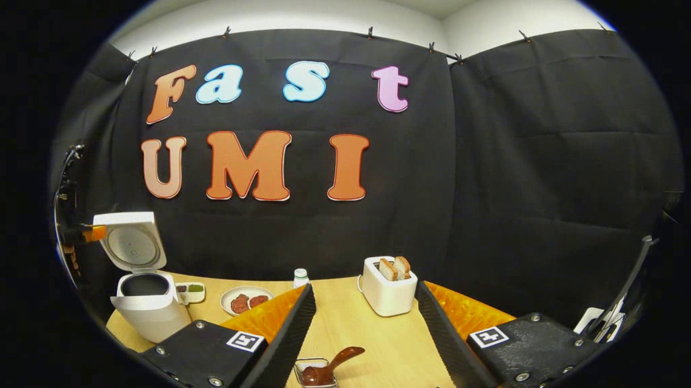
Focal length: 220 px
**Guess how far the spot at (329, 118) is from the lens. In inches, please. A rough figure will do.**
Close to 32 in.

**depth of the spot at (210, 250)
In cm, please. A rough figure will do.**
Its depth is about 77 cm.

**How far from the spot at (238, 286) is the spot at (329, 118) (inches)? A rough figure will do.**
~32 in

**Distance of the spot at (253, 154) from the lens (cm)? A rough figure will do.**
About 76 cm from the camera.

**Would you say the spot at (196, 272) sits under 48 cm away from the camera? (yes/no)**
No.

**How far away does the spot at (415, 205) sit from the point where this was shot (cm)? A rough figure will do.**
Its depth is about 94 cm.

